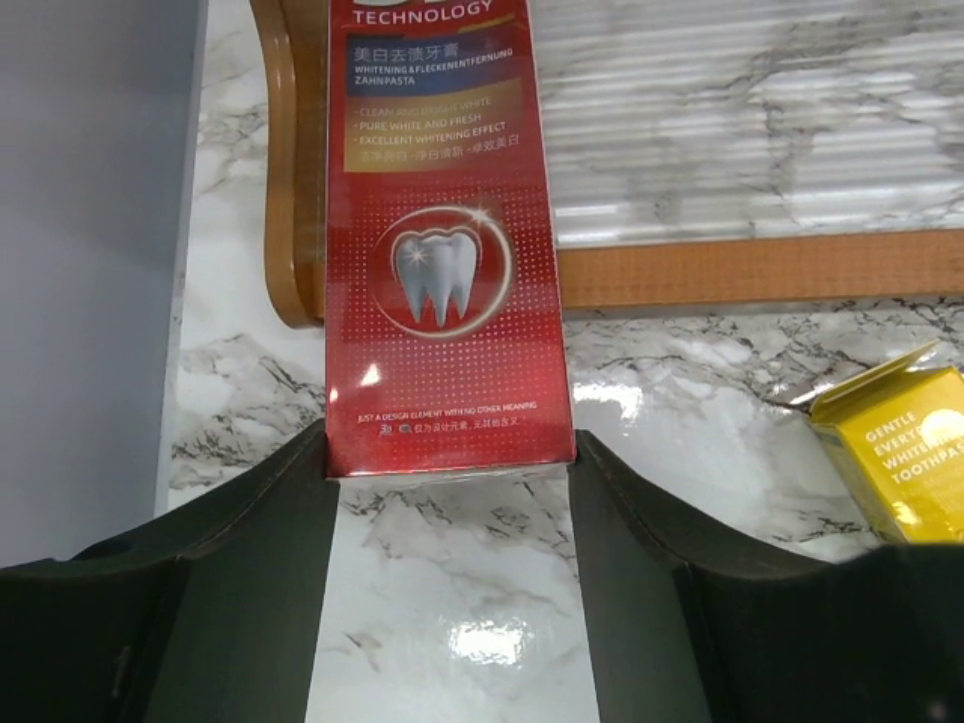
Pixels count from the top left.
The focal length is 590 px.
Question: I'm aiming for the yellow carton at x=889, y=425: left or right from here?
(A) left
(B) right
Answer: (B) right

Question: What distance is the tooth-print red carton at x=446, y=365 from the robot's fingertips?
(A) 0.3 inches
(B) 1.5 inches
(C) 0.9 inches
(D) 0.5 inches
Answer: (C) 0.9 inches

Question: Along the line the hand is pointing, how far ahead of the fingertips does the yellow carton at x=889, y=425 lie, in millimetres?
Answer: 13 millimetres

